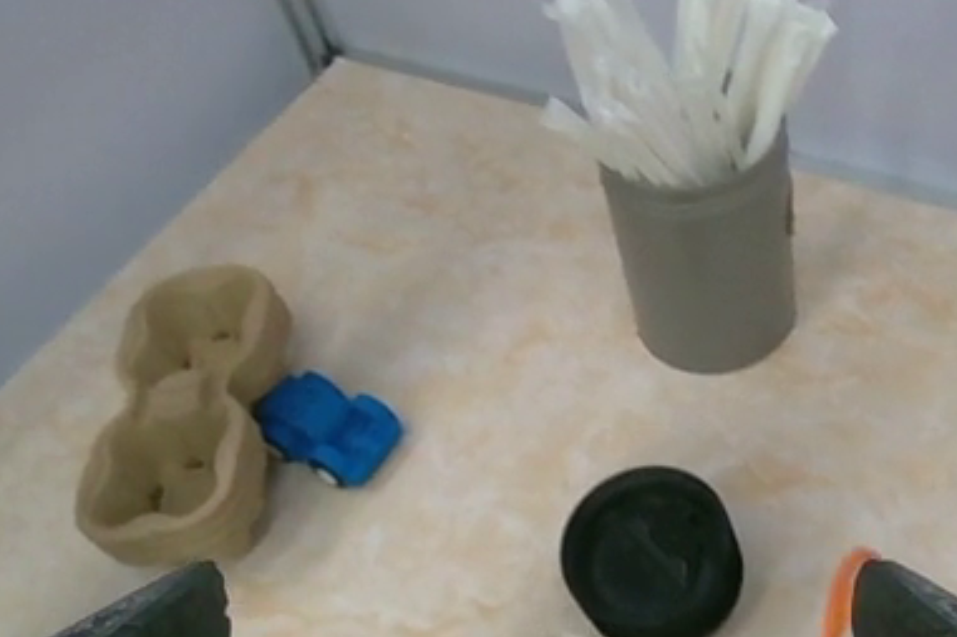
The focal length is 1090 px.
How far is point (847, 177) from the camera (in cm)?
79.5
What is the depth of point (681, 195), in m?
0.59
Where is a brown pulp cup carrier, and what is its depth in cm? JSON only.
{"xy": [172, 477], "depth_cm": 69.5}
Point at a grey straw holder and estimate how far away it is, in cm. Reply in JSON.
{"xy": [698, 235], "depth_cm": 60.9}
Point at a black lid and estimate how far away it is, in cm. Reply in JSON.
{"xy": [653, 570], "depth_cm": 57.5}
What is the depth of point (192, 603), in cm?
13.0
